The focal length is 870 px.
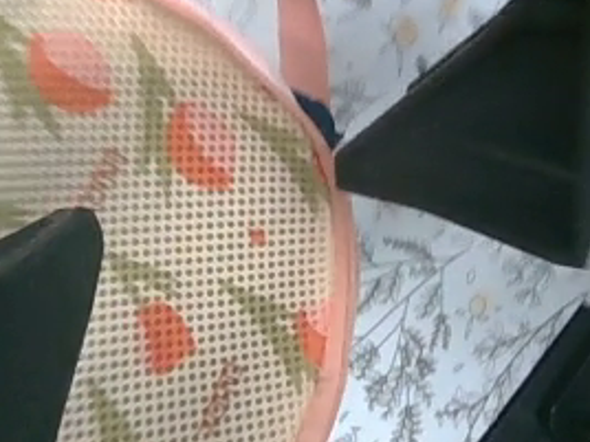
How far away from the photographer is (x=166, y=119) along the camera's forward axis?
0.871 ft

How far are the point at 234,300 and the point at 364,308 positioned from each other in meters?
0.091

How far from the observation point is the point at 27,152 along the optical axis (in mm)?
250

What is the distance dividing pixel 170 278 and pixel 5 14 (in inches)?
3.62

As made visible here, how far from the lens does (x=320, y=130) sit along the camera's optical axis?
277 mm

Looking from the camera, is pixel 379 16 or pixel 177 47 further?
pixel 379 16

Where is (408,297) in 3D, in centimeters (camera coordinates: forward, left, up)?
(36.7, -4.8, -3.2)

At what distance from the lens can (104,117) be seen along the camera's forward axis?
0.258 meters

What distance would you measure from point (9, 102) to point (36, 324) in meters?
0.135

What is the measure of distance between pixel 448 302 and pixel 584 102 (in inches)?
7.46

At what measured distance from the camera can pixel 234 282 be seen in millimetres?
282

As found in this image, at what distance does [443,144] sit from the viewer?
23.0 centimetres

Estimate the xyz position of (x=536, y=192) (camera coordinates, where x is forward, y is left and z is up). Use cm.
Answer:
(22.0, -6.2, 0.7)

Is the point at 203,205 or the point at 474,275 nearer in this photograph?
the point at 203,205

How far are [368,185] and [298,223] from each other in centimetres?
4.2

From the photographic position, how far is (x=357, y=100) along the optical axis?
34.9 centimetres

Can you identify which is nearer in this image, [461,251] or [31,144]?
[31,144]

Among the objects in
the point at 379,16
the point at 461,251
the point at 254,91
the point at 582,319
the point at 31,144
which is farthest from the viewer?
the point at 582,319

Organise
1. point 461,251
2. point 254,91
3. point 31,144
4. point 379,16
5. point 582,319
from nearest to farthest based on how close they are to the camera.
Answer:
point 31,144, point 254,91, point 379,16, point 461,251, point 582,319

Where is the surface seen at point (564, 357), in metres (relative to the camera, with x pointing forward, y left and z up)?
(0.410, -0.128, -0.064)

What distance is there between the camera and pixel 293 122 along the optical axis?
27.6 cm

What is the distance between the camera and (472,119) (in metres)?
0.222
